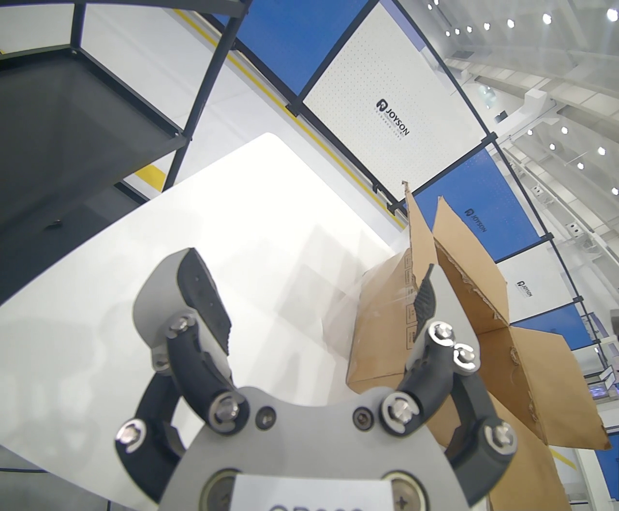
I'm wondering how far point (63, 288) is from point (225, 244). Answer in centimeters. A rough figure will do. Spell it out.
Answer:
seventeen centimetres
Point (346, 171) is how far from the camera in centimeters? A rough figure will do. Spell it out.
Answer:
two hundred twenty-nine centimetres
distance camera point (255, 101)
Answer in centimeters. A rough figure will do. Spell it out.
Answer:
one hundred seventy-seven centimetres
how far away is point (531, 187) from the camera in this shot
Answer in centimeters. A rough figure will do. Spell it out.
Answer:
four hundred eighty-two centimetres
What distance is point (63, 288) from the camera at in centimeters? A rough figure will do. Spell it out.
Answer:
nineteen centimetres
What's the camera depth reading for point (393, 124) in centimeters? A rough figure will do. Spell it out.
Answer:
two hundred nine centimetres
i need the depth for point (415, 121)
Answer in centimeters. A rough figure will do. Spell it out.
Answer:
two hundred four centimetres
